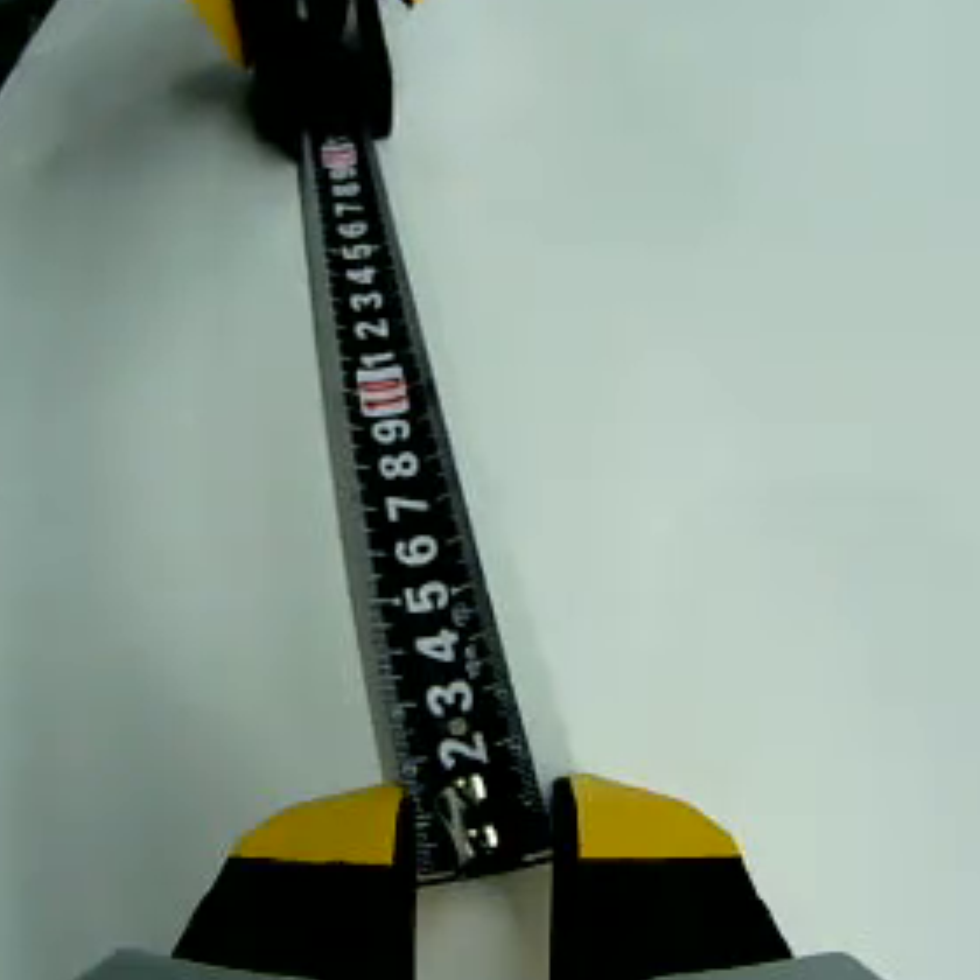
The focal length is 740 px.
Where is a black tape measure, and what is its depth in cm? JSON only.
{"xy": [446, 701], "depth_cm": 12.6}
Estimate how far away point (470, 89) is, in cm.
25.5
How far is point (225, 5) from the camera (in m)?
0.228
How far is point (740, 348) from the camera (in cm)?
17.8
